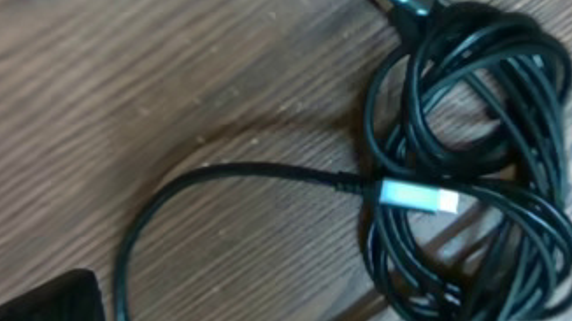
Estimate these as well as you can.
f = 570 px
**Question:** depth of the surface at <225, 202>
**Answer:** ~9.1 inches.

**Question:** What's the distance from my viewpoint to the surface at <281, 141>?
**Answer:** ~8.7 inches.

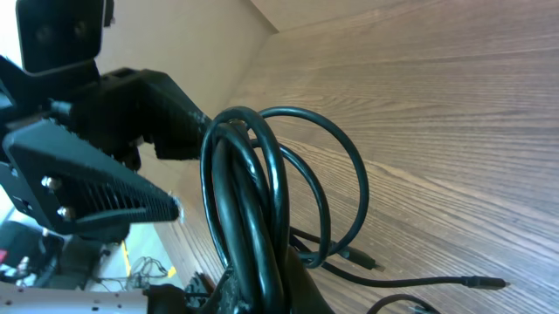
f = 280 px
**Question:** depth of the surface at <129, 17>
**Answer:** ~32.6 inches.

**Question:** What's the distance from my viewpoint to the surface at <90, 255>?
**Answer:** ~132.0 inches.

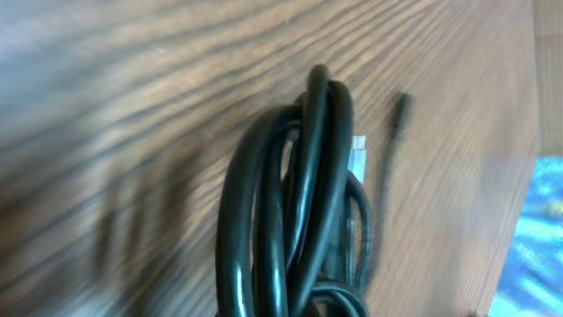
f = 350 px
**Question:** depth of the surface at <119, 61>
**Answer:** ~4.0 inches.

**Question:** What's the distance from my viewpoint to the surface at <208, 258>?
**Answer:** ~4.9 inches.

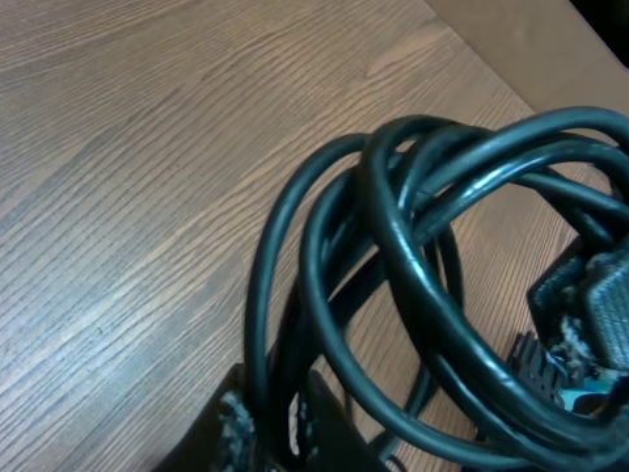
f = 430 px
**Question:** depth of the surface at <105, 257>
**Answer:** ~14.0 inches.

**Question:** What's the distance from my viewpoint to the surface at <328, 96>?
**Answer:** ~21.7 inches.

